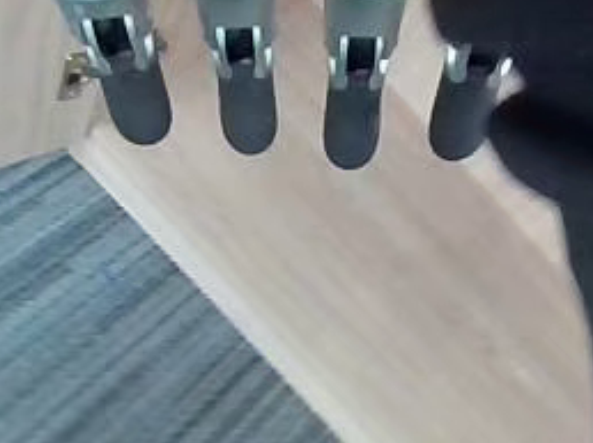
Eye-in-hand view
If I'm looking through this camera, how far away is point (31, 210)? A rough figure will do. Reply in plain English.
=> Along the camera's viewing axis, point (31, 210) is 571 millimetres out.
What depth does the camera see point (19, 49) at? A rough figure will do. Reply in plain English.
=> From the lens, point (19, 49) is about 424 millimetres away.
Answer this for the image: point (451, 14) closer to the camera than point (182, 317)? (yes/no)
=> Yes.
